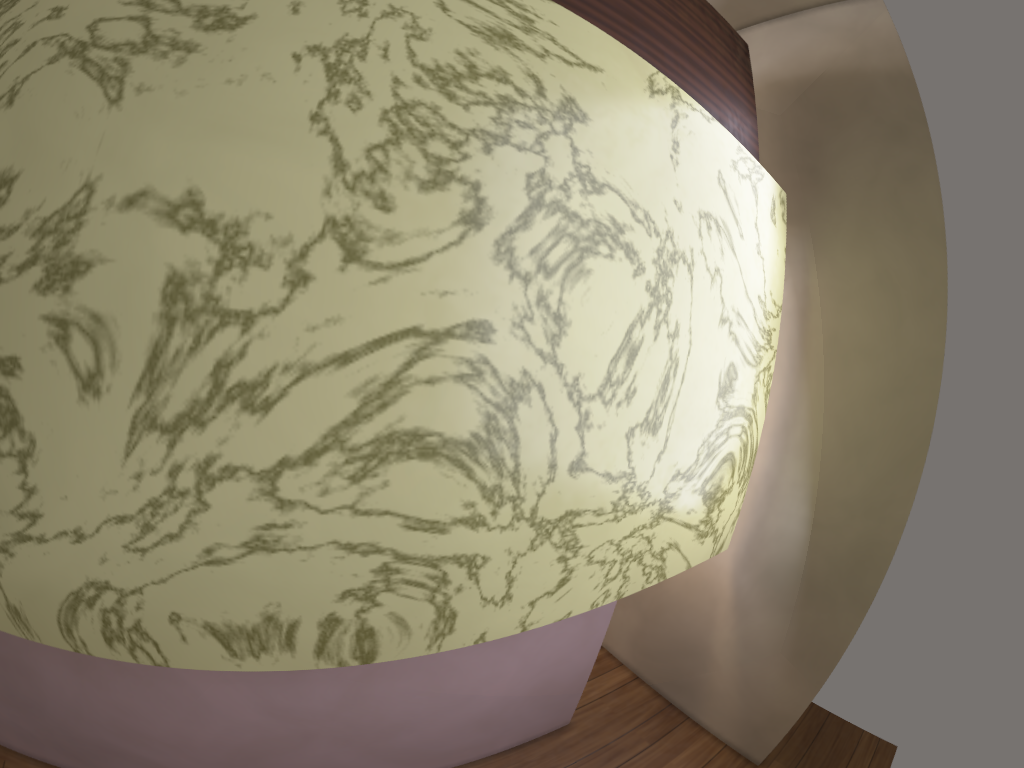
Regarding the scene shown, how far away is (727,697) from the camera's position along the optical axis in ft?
3.37

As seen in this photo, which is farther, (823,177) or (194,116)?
(823,177)

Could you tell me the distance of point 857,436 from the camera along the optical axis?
33.56 inches

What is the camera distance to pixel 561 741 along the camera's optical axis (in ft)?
3.43

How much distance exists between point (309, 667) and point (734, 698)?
58.60 inches

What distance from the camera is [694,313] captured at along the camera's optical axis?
734 millimetres

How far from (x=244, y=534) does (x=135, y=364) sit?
0.24 m

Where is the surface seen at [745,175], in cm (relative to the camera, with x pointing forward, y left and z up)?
(78.8, -59.1, 52.7)

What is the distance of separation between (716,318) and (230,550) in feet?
3.15

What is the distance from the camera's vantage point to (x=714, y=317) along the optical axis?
77.6 cm

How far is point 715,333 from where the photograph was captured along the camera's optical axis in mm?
787

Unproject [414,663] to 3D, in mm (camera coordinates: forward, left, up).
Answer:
(733, 223, -639)

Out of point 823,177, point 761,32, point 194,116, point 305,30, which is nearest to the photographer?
point 194,116

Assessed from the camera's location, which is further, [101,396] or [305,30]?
[305,30]

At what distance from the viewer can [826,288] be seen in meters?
0.95

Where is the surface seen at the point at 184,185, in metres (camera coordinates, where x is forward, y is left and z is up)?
(0.289, 0.357, 0.216)

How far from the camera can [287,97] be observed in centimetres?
32.3

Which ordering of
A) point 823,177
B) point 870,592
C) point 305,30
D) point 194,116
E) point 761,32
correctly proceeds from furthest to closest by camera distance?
point 761,32 → point 823,177 → point 870,592 → point 305,30 → point 194,116

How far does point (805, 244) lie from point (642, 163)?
0.85 meters

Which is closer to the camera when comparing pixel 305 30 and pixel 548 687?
pixel 305 30

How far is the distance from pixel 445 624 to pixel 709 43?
1563 millimetres

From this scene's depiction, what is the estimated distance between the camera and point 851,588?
77.5 centimetres

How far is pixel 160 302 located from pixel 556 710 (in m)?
1.55
